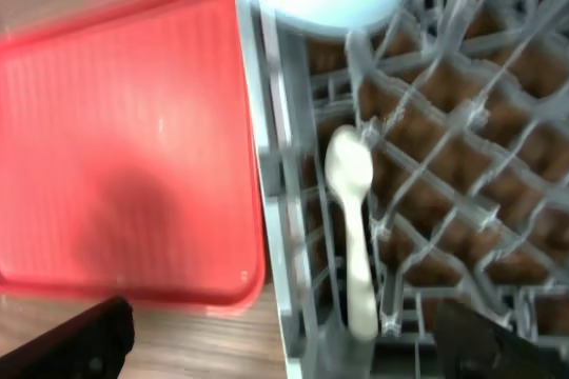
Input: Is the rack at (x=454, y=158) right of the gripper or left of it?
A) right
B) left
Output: A
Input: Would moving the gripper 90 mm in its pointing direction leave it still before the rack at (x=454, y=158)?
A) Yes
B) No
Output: A
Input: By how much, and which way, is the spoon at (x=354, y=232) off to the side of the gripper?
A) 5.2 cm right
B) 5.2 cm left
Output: A
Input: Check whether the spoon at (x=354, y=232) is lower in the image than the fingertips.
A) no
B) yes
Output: A
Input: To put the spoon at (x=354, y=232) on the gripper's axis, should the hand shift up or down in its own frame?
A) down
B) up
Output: A
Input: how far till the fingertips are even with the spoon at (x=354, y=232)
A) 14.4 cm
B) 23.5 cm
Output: A
